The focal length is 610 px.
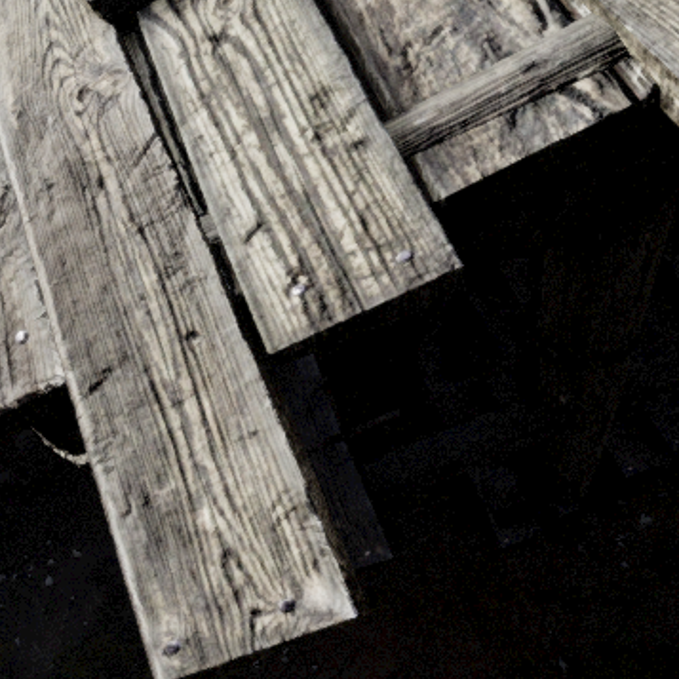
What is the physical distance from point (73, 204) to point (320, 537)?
1.11m

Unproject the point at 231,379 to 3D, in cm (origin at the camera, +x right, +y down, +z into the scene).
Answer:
(-26, 9, 141)

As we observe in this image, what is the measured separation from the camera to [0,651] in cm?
599

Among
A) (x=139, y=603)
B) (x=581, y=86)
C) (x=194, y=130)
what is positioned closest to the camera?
(x=139, y=603)

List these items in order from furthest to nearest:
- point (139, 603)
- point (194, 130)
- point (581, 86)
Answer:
point (194, 130) > point (581, 86) > point (139, 603)

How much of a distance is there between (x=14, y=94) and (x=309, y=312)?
1.24 metres

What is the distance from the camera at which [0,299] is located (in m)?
1.60

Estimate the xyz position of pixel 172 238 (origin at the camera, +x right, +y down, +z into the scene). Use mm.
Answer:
(-442, -265, 1531)

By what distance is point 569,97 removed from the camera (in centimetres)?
147

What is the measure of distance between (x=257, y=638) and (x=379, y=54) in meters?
1.43

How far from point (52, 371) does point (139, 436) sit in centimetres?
32

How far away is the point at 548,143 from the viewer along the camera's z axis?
1.45m

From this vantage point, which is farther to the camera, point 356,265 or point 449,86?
point 449,86

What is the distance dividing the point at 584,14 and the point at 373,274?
0.82 meters

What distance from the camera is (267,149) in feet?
5.01

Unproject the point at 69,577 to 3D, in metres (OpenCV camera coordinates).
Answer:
(-2.95, 2.56, 6.35)

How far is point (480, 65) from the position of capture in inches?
60.3

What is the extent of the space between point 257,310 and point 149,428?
1.26ft

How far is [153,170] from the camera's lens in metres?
1.59

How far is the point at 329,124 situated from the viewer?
59.1 inches

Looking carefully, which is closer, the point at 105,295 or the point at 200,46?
the point at 105,295

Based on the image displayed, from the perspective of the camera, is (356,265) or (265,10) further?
(265,10)

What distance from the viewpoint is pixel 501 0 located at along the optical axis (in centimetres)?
157
